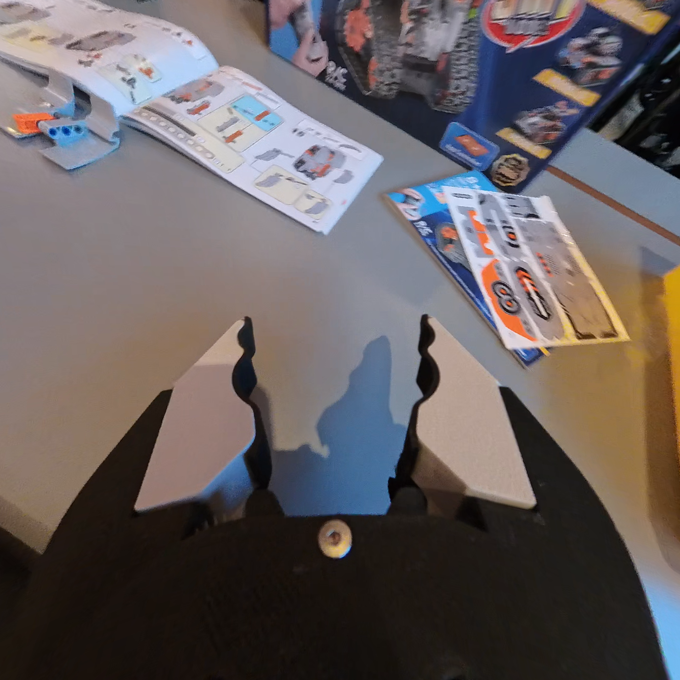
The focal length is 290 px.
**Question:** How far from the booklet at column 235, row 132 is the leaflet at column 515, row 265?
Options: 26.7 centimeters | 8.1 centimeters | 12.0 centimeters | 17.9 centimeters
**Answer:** 26.7 centimeters

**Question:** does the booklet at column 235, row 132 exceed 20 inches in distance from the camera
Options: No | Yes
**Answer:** No

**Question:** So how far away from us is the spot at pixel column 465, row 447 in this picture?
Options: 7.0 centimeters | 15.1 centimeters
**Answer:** 7.0 centimeters

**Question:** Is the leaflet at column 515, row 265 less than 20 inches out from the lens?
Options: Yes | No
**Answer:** Yes

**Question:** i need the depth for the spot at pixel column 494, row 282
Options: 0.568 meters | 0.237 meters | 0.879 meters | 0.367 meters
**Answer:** 0.237 meters

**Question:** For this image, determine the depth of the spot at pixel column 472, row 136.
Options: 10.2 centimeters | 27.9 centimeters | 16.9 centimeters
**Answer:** 27.9 centimeters

